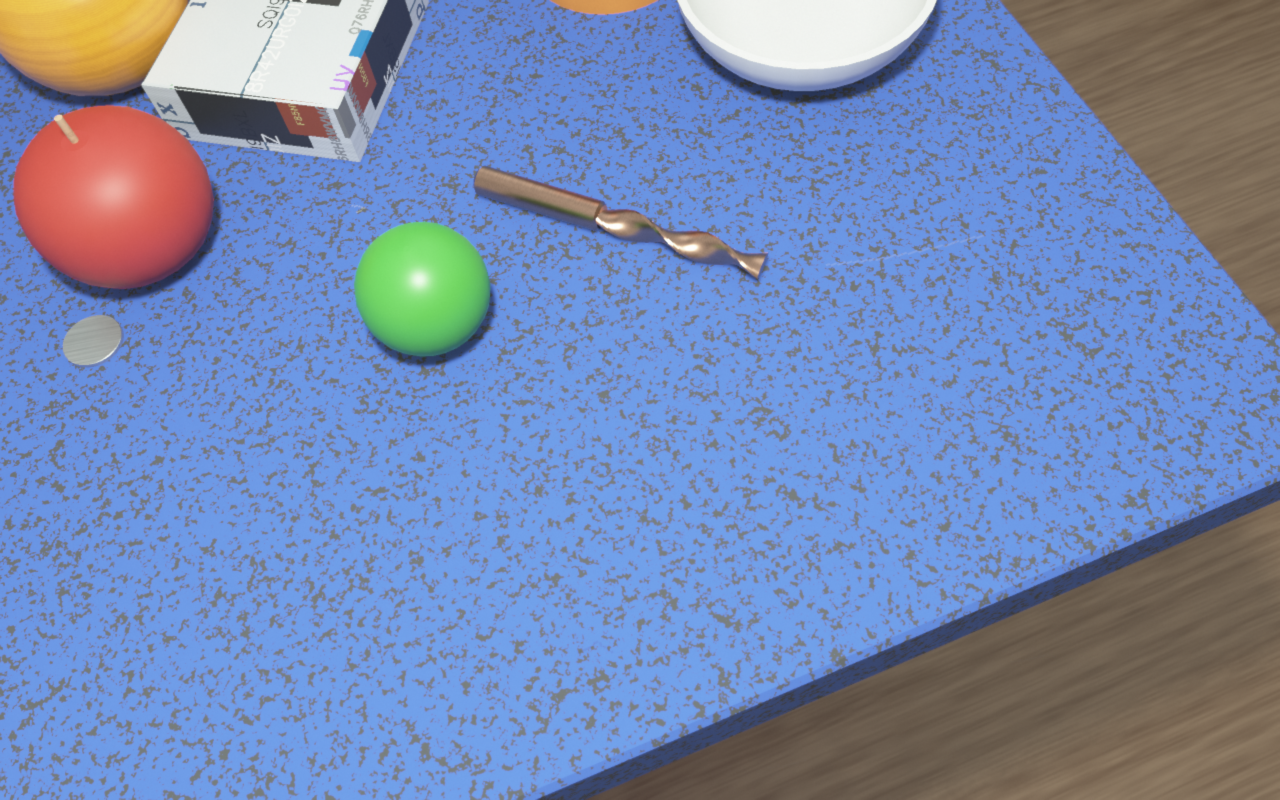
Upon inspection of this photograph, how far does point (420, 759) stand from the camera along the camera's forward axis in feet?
1.01

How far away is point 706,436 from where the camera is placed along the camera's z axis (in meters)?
0.35

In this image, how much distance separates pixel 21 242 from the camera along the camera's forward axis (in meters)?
0.41

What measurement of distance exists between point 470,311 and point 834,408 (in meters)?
0.12

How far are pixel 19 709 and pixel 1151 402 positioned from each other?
349 mm

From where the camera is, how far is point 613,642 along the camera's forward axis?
0.32m

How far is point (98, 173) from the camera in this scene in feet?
1.15

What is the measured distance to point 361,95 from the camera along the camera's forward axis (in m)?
0.41

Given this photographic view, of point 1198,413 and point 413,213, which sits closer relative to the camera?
point 1198,413

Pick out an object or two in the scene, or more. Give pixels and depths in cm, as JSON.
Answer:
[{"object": "ball", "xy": [422, 288], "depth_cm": 34.0}]

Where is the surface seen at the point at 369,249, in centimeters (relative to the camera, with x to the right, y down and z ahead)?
(-8.4, -4.7, 34.9)

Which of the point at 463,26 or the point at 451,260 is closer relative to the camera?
the point at 451,260

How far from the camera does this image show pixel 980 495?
1.105 feet

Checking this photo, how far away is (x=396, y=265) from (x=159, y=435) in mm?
101

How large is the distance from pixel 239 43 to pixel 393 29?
0.184 ft

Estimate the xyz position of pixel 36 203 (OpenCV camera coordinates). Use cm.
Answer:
(-18.9, -6.2, 35.3)

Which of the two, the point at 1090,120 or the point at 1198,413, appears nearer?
the point at 1198,413

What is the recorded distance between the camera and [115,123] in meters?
0.36
